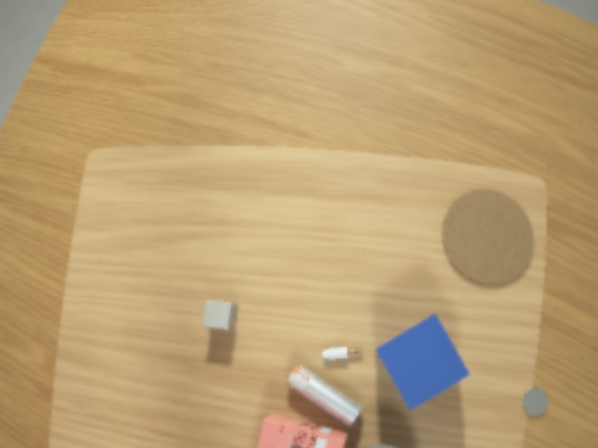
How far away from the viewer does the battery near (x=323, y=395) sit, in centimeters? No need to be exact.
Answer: 42 cm
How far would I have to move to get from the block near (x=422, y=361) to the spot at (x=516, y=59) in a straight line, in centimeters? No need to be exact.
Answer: 34 cm
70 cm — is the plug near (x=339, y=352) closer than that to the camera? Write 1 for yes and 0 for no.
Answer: 1
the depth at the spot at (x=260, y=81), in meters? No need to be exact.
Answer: 0.53 m
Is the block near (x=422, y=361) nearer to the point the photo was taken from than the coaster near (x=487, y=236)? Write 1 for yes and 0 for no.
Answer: 1
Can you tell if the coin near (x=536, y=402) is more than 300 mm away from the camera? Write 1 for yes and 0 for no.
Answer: 1
